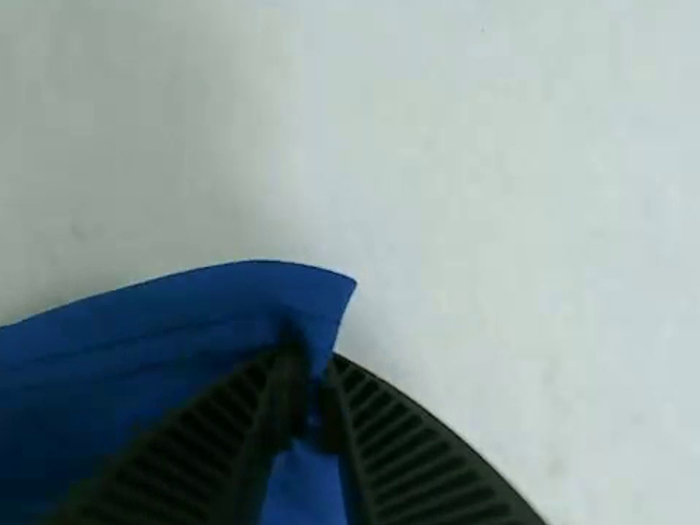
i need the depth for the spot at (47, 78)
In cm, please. 18.7cm.
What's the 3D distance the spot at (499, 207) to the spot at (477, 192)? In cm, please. 0.8cm.
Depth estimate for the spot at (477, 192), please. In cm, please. 19.3cm.
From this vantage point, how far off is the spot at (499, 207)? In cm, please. 19.4cm.
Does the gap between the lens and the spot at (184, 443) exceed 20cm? No.
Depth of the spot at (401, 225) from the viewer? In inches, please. 7.6in.
